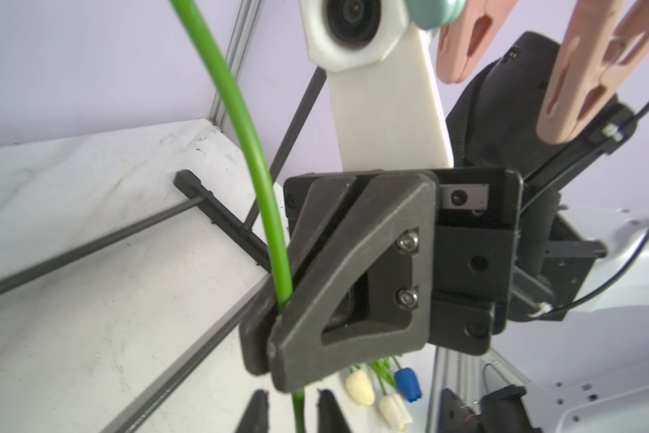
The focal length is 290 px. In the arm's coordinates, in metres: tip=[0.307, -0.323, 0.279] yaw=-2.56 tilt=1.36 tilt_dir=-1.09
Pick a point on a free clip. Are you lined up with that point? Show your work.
Free clip: pixel (605, 63)
Spot straight below the gripper: (296, 405)
Error right in the picture ≈ 0.076 m
Error up in the picture ≈ 0.090 m
Picture right, in the arm's axes = (cos(yaw), sin(yaw)) = (cos(-2.56), sin(-2.56)) = (-0.836, -0.549)
Picture up, in the arm's axes = (-sin(yaw), cos(yaw)) = (0.549, -0.836)
Move = error right × picture right + error up × picture up = 0.076 × (-0.836, -0.549) + 0.090 × (0.549, -0.836) = (-0.014, -0.117) m
New position = tip + move = (0.307, -0.323) + (-0.014, -0.117) = (0.293, -0.440) m
Distance to move = √((-0.014)² + (-0.117)²) = 0.118 m
Lined up (within 0.02 m)? 0.118 ≥ 0.02, so no
